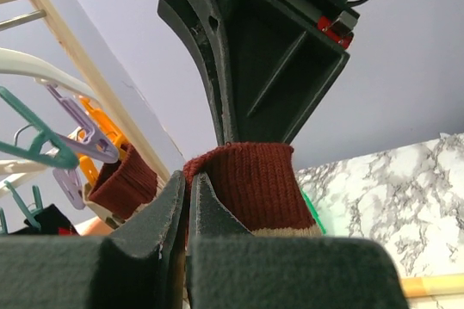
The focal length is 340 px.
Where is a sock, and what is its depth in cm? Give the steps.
Pixel: (126, 186)
Opposite edges: (101, 206), (146, 165)
Size in pixels = √((146 − 101)² + (206 − 165)²) = 61 px
Real size ≈ 5.0 cm
Depth = focal length × real size / size in pixels = 340 × 5.0 / 61 = 27.9 cm
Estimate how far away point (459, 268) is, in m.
0.432
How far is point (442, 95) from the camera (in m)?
0.679
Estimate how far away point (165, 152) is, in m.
1.041
